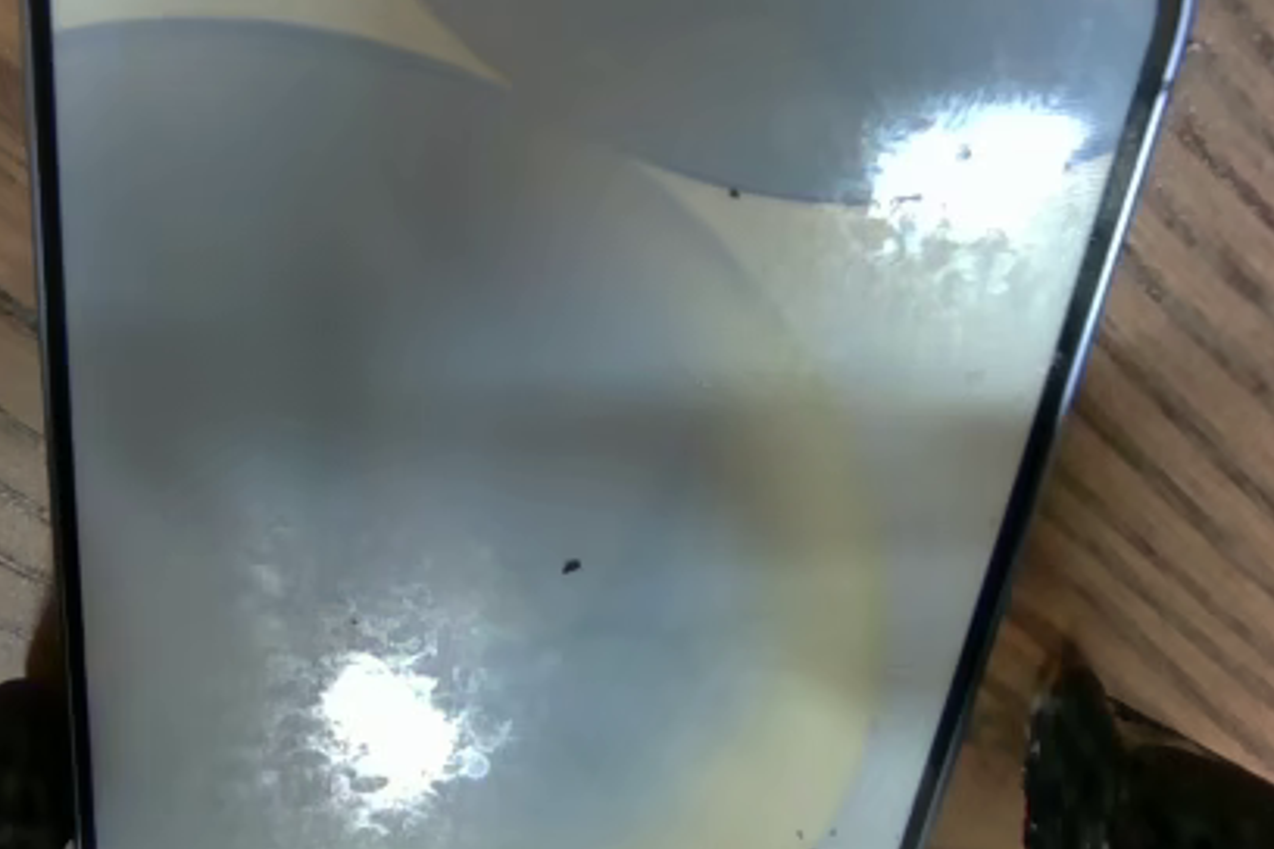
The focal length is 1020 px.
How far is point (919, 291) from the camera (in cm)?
7.5
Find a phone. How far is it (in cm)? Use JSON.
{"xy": [594, 129], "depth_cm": 7.0}
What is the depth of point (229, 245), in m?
0.074
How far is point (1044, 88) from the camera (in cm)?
7.0
